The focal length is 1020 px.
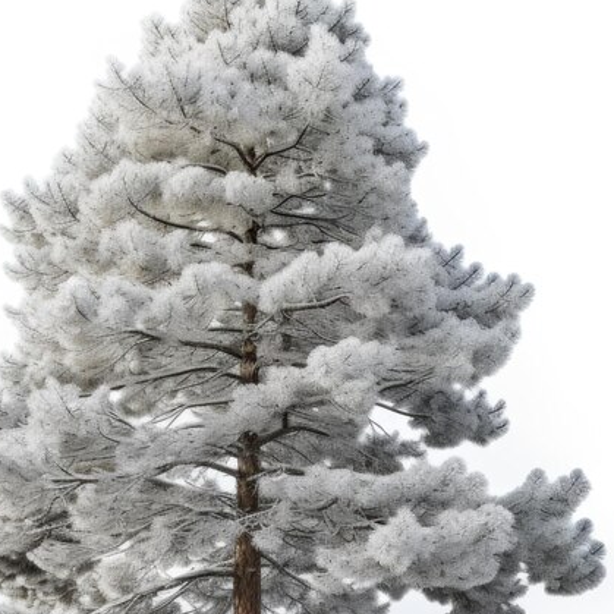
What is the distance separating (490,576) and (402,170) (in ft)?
17.2

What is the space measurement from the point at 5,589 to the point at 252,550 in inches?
159

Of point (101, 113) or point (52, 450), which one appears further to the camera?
point (101, 113)

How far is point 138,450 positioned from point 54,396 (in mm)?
1181

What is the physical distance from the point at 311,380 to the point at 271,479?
1495 millimetres

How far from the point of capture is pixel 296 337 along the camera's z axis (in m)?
13.3

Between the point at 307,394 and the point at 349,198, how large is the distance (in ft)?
9.27

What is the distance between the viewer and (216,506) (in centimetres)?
1231

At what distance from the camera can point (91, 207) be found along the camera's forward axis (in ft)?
40.4

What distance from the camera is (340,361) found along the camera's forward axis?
10.4 meters

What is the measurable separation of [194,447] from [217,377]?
2.18m

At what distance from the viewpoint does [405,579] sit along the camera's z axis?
10739mm

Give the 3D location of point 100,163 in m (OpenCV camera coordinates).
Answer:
(-2.70, -1.88, 13.20)

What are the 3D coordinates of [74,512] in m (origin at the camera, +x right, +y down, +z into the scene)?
(-2.68, 2.36, 11.49)

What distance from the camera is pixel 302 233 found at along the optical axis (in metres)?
13.9

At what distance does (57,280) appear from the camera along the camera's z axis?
13.9 meters

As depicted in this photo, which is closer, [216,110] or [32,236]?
[216,110]

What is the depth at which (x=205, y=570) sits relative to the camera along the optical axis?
40.9 feet

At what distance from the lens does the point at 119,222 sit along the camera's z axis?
1278cm

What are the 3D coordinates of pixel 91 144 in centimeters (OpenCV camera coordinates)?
(-283, -214, 1324)
